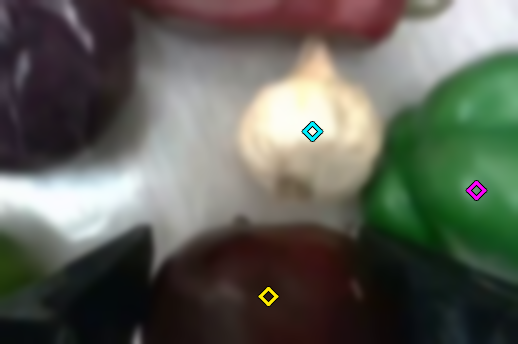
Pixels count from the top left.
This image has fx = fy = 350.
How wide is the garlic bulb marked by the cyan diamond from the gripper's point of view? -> Close to 4.0 centimeters.
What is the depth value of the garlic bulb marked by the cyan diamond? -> Depth: 9.3 centimeters.
